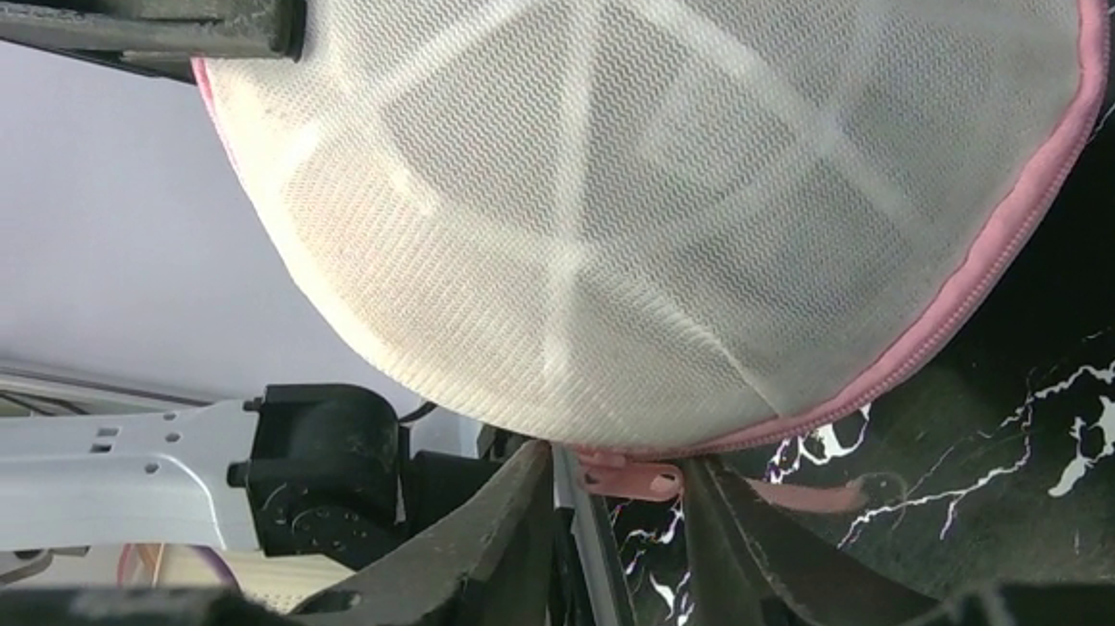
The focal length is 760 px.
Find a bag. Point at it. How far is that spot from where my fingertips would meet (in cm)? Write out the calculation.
Where the fingertips would meet: at (613, 458), depth ≈ 14.9 cm
Bag: at (646, 173), depth ≈ 11.6 cm
Forward = object depth − fingertip depth = 11.6 − 14.9 = -3.3 cm
Right of the fingertips ≈ 0.5 cm
Down from the fingertips ≈ -4.8 cm
Distance = √(forward² + right² + down²) = √((-3.3)² + 0.5² + (-4.8)²) = 5.8 cm
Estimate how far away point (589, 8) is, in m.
0.111
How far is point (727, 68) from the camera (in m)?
0.110
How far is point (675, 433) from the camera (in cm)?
13.7
